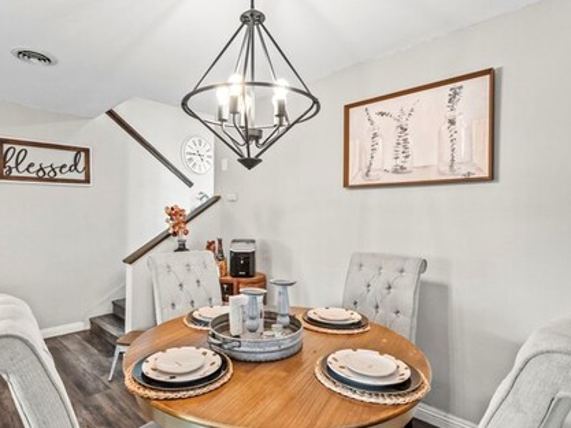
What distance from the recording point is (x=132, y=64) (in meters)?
2.48

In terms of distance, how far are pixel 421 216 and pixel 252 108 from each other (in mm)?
1371

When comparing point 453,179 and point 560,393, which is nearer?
point 560,393

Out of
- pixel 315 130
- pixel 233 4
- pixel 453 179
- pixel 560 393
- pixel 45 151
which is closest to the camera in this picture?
pixel 560 393

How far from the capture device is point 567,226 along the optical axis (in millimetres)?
1896

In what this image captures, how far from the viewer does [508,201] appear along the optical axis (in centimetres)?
205

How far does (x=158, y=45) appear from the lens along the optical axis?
7.31 ft

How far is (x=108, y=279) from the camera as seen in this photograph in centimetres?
393

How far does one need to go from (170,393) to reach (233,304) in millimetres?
434

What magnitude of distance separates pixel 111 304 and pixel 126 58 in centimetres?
280

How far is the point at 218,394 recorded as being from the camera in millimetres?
1074

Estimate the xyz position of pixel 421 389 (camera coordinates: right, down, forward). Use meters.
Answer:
(0.41, 0.55, 1.16)

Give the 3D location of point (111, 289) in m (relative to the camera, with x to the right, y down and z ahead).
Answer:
(-2.04, 0.88, 3.96)

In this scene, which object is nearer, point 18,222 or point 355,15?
point 355,15

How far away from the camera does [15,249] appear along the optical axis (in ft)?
10.6

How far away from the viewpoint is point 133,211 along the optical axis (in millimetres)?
4240

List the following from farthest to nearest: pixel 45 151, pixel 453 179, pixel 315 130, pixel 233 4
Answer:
pixel 45 151 → pixel 315 130 → pixel 453 179 → pixel 233 4

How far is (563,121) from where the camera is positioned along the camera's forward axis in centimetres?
191

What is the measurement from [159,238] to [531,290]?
2722 millimetres

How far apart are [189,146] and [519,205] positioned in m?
4.30

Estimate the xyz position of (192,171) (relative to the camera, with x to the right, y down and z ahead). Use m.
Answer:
(-1.43, -0.64, 5.25)

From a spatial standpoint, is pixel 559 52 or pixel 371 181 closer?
pixel 559 52

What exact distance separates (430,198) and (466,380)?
1086mm
